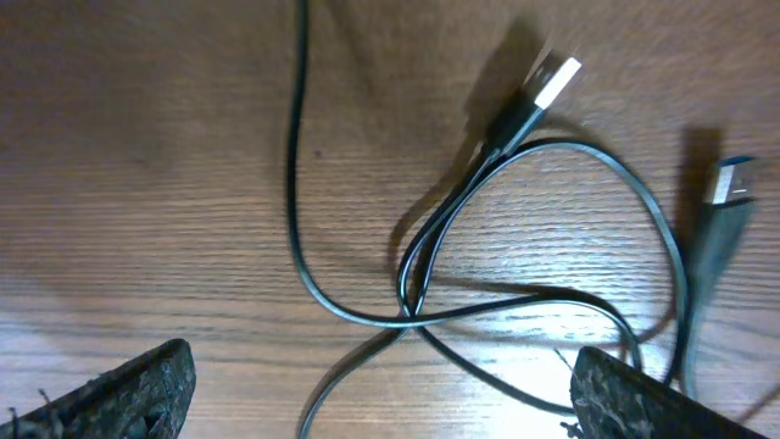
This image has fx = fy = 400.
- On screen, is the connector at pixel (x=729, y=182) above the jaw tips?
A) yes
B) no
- A)
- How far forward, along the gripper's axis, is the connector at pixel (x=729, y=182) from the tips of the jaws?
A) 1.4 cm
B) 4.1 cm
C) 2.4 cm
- B)
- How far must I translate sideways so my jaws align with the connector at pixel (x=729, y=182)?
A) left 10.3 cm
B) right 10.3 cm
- B)
